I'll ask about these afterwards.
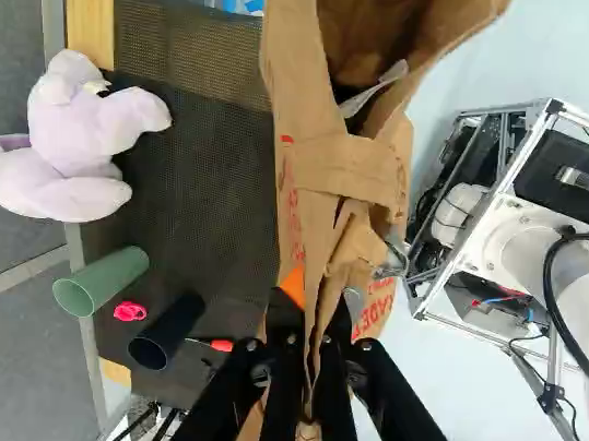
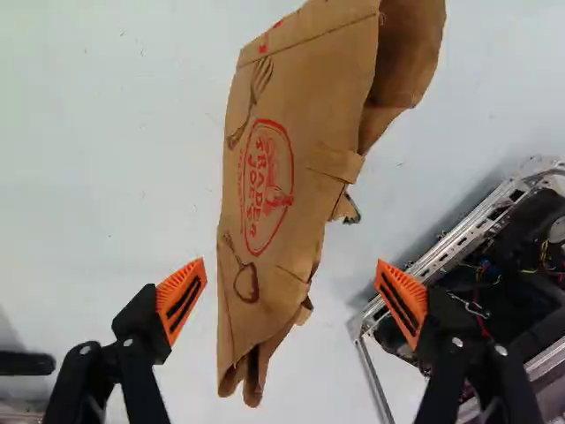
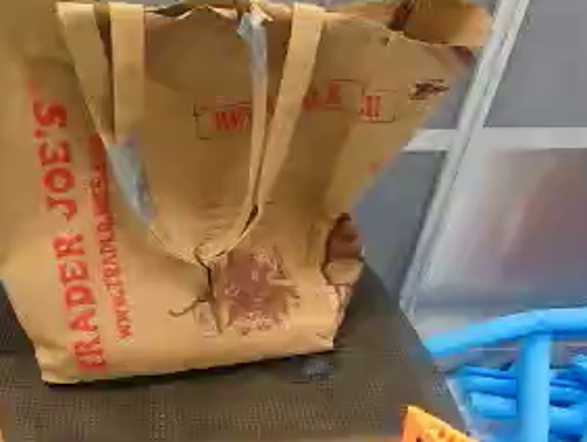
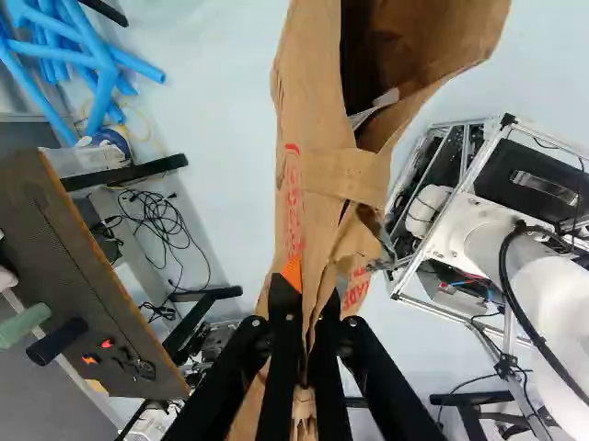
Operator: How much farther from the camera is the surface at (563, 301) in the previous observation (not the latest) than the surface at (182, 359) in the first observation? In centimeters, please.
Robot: 53.5 centimetres
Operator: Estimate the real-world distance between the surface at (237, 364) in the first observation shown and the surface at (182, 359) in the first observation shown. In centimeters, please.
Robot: around 78.9 centimetres
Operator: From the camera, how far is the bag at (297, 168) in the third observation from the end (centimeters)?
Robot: around 19.3 centimetres
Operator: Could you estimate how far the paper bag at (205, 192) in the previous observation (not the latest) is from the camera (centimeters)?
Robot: around 42.0 centimetres
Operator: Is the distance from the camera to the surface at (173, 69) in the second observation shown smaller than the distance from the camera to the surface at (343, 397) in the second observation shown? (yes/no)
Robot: yes
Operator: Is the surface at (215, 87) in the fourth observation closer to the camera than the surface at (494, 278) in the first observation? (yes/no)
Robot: no
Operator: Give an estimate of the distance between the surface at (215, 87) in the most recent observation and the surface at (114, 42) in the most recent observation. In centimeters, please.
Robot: around 55.6 centimetres
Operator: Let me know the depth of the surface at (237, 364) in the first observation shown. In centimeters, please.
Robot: around 11.2 centimetres
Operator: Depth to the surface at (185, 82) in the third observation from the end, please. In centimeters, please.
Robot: around 37.4 centimetres
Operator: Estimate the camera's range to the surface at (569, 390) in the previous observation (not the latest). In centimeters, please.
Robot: around 117.4 centimetres
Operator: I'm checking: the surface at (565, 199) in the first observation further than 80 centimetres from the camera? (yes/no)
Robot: no
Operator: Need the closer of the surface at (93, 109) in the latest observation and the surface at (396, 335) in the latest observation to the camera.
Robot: the surface at (93, 109) in the latest observation
